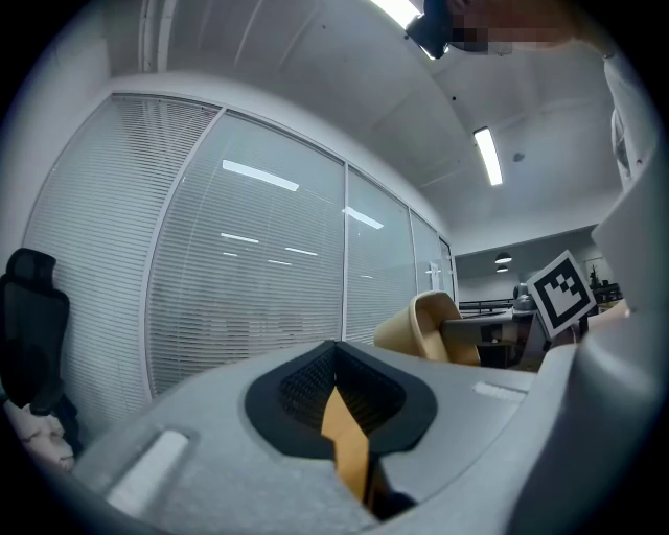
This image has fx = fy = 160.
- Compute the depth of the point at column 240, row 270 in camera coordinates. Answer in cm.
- Around 71.2 centimeters.
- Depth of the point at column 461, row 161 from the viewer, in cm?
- Around 216.1 centimeters.
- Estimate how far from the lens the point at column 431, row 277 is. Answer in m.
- Roughly 2.048 meters.
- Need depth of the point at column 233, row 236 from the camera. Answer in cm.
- 70.9 centimeters from the camera.
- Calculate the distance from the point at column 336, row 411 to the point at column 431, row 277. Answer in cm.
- Close to 213.2 centimeters.
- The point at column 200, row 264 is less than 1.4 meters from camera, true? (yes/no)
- yes
